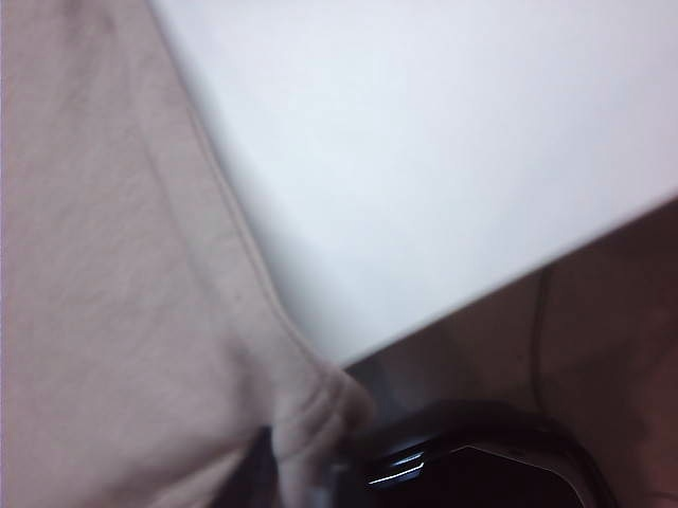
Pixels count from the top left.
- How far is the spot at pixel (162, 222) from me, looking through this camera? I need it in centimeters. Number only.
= 11.8
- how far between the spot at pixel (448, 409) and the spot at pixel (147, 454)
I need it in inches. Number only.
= 31.0
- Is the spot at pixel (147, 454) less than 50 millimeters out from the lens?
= no
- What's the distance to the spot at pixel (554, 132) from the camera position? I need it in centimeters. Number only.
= 8.5
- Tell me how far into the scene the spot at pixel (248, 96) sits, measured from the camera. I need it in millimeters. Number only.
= 109
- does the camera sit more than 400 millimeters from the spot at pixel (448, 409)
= yes
